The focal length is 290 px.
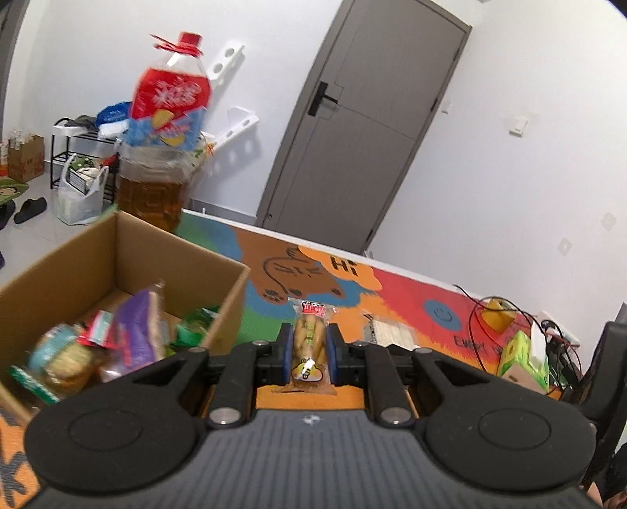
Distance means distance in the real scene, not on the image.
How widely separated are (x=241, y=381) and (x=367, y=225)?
2113 mm

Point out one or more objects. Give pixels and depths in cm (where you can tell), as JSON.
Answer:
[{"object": "pale wrapped snack", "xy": [392, 331], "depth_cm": 42.1}, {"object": "grey door", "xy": [365, 125], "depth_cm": 172.0}, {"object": "cardboard box", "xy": [220, 290], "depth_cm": 26.2}, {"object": "red label", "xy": [314, 309]}, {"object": "red cap", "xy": [190, 40], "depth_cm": 27.3}, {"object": "green box", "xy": [521, 356], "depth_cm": 37.5}]

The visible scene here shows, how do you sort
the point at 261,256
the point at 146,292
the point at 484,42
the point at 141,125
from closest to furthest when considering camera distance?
1. the point at 146,292
2. the point at 141,125
3. the point at 261,256
4. the point at 484,42

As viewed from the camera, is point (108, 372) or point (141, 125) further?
point (141, 125)

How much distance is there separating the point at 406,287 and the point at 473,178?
1031mm

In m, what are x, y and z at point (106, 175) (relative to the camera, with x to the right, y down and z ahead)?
(-1.197, -0.508, 1.355)

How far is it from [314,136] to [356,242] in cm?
85.4

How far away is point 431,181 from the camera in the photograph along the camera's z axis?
5.242 ft

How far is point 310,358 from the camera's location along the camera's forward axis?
0.13m

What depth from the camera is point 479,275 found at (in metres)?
1.11

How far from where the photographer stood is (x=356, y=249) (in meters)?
2.22

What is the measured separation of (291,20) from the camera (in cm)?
129.8

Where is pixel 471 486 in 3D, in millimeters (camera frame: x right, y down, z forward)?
(29, 41, 35)

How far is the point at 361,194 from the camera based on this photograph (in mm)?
1980

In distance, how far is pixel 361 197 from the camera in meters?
2.00

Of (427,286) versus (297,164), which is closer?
(427,286)

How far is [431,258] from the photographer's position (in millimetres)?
1465

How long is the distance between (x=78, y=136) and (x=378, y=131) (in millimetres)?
2017
